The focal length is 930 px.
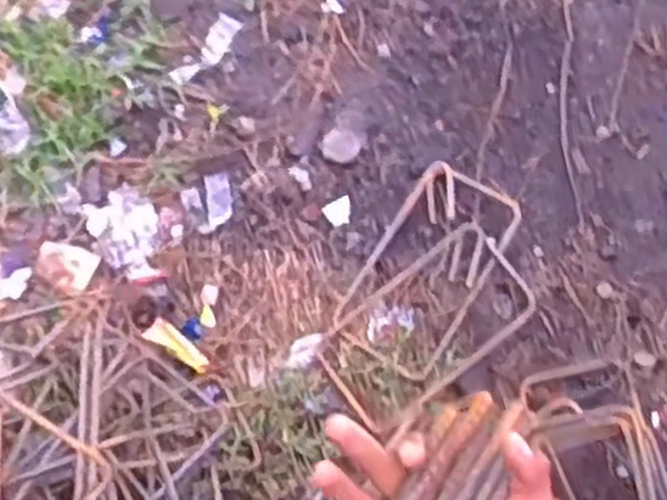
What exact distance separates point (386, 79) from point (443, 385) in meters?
0.519

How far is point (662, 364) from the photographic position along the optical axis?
4.564 feet

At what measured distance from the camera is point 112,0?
167.1 cm

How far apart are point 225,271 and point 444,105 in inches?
17.71

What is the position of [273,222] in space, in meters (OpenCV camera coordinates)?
(-0.091, -0.042, 1.506)

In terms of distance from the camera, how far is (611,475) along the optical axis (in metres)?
1.340

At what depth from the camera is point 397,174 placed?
1.507m

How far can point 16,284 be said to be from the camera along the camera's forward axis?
4.960 ft

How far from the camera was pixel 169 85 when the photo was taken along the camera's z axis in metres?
1.600

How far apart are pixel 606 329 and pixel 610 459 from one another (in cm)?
20.5

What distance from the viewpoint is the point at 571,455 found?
140.7 centimetres

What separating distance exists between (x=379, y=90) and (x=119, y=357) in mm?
596

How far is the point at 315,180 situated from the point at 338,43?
0.249 metres

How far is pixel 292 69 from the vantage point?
157.8cm

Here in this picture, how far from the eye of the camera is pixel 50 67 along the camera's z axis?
5.285ft

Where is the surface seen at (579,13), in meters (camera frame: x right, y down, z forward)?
(0.427, -0.402, 1.582)

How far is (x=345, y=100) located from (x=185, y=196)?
304 mm

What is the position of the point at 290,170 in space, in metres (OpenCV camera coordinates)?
(-0.064, -0.125, 1.519)
